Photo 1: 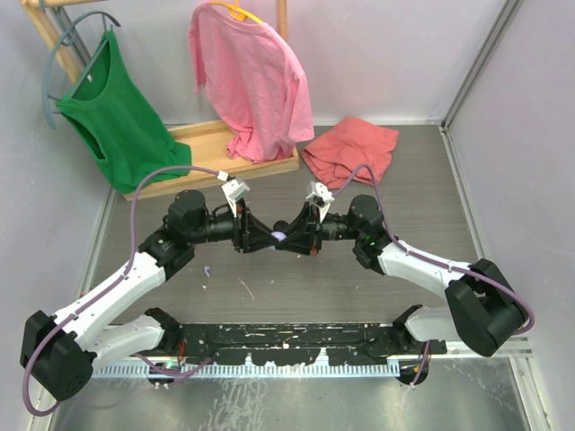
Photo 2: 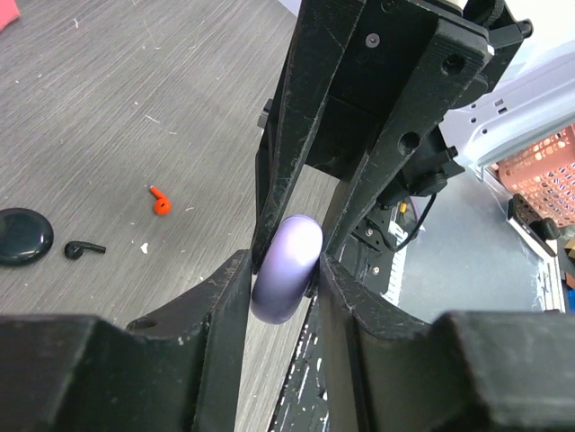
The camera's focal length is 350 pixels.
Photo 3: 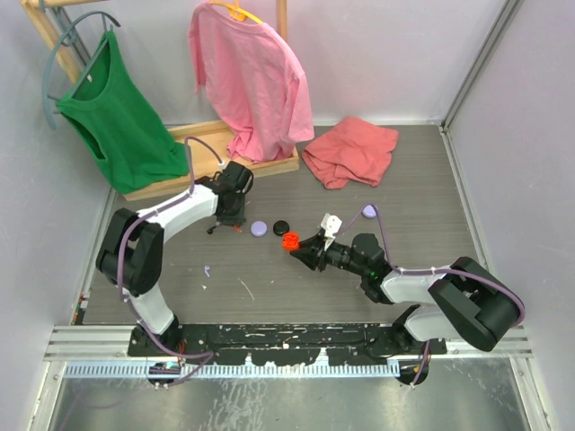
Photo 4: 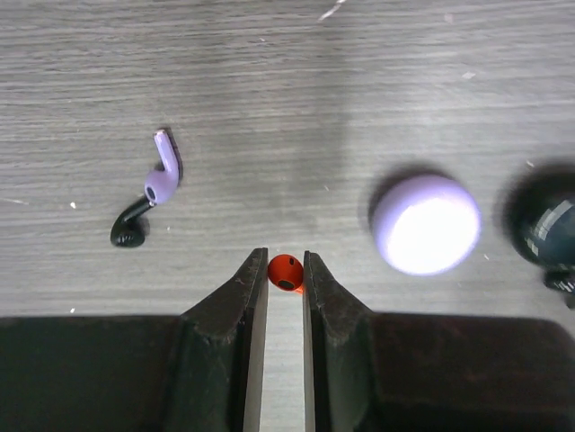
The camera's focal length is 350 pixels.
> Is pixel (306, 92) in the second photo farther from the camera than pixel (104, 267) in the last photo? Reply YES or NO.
NO.
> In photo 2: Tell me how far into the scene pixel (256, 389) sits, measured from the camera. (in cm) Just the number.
35
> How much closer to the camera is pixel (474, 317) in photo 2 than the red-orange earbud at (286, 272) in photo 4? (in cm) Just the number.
10
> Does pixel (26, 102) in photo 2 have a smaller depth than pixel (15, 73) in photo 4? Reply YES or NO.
NO.
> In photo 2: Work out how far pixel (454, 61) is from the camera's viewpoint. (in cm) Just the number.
13
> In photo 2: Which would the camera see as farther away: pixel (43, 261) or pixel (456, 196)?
pixel (456, 196)
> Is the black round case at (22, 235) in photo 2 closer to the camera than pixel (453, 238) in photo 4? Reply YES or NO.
NO.
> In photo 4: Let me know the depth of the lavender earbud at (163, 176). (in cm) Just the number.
16
